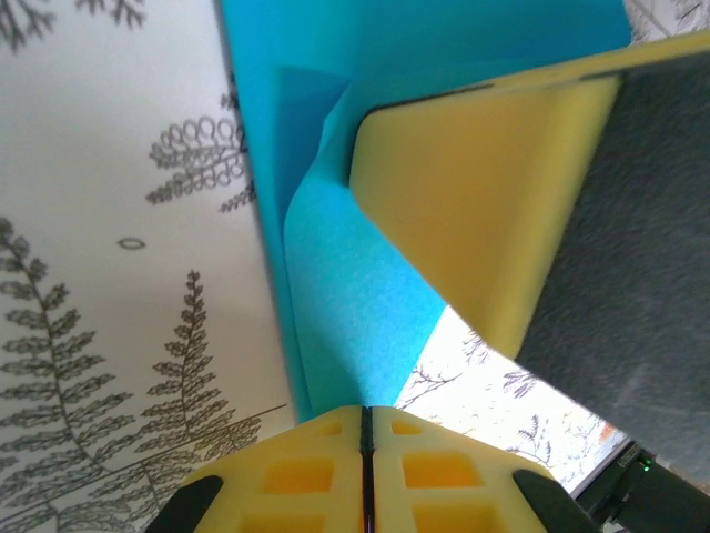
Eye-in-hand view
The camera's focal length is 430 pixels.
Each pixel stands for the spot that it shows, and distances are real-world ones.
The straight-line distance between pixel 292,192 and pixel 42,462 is 0.055m.
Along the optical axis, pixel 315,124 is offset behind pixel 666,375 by 0.022m.
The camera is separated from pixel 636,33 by 0.120m.
